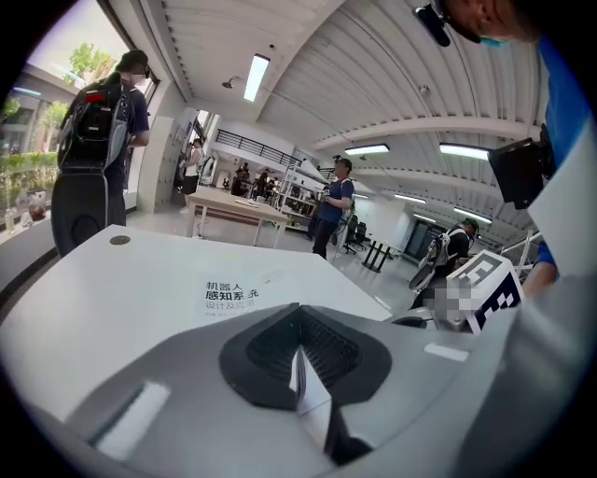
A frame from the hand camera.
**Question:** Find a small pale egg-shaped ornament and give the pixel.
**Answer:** No small pale egg-shaped ornament in this image.

**Question:** Please determine how far apart the point at (411, 173) and the cover title at (230, 298) are. I need it in m.
**Answer:** 4.87

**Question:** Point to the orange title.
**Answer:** Not in view.

**Question:** which one is more distant the point at (374, 161) or the point at (214, 203)
**Answer:** point at (374, 161)

